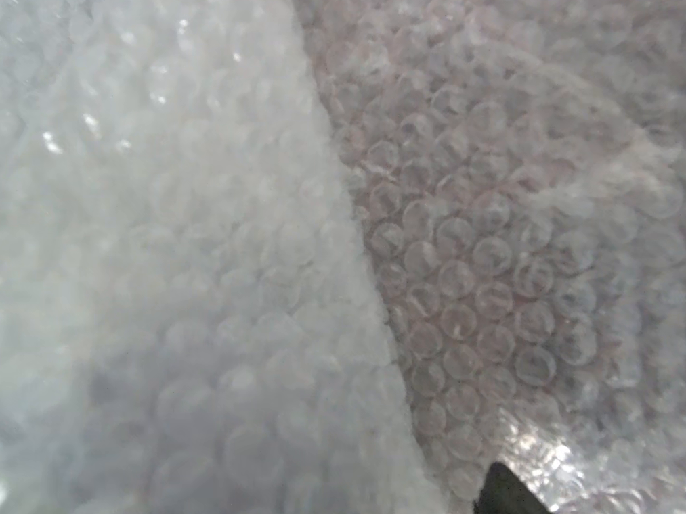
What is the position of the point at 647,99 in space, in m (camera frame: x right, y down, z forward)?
(0.070, -0.034, 0.110)

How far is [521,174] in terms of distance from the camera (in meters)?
0.12

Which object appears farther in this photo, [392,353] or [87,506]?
[392,353]

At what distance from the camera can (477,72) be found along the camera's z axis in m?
0.12

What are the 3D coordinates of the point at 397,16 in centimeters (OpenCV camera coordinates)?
(1.4, -6.0, 12.0)

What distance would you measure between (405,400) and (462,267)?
0.04 metres

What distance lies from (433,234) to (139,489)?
8.9cm

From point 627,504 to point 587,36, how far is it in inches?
4.29

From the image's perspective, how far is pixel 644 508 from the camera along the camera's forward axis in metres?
0.12

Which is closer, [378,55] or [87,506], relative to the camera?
[87,506]

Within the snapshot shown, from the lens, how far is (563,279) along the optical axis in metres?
0.12

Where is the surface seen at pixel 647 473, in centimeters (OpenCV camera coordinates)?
(7.5, 5.0, 12.2)

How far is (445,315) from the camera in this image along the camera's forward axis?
0.13 meters

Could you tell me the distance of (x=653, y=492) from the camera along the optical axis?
123 mm

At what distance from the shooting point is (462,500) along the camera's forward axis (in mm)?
136

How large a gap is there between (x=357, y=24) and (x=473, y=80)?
34 mm

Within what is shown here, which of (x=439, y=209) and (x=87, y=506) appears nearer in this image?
(x=87, y=506)

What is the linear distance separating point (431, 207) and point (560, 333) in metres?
0.04

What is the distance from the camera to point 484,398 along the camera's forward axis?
0.13 metres

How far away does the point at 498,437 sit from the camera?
0.13 meters

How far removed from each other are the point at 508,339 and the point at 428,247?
0.03 m
